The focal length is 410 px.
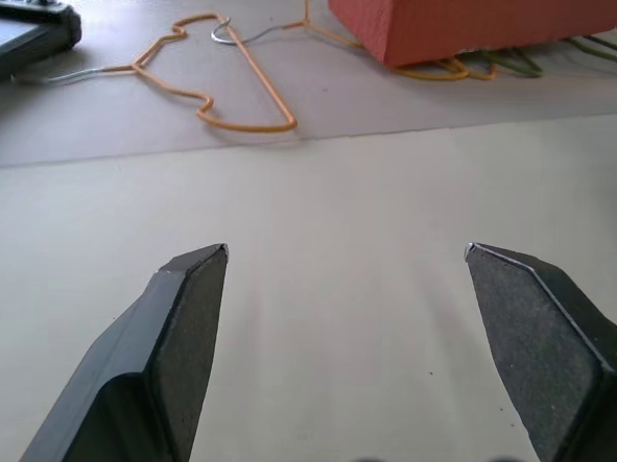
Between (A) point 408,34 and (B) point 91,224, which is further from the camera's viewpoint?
(A) point 408,34

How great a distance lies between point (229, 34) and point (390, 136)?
20.9 cm

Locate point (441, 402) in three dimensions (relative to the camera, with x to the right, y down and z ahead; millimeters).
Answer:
(41, 53, 125)

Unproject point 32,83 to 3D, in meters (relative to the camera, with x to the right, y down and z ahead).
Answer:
(-0.194, -0.104, 0.291)

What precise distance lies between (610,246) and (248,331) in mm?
161

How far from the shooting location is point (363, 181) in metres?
0.214

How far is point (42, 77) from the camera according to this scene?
300 mm

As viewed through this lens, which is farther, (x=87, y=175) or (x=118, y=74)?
(x=118, y=74)

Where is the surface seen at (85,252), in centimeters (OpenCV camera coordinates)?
(-9.4, 0.9, 17.3)

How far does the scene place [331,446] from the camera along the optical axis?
0.116 meters

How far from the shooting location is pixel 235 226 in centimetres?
18.6

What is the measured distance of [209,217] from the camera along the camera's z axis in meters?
0.191

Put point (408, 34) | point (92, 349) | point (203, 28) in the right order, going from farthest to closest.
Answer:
point (203, 28), point (408, 34), point (92, 349)

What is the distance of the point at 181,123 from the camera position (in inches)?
10.01

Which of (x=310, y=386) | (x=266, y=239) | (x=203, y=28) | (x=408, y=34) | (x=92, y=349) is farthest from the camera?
(x=203, y=28)

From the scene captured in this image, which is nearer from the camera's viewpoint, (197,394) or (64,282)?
(197,394)

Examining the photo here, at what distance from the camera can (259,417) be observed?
4.82 inches

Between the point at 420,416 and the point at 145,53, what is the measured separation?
32.7cm

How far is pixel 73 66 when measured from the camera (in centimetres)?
31.4

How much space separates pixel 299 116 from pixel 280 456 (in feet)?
0.666

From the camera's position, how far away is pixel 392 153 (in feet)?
0.770

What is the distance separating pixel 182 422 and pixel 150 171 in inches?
6.79

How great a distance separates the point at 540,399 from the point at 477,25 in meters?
0.309
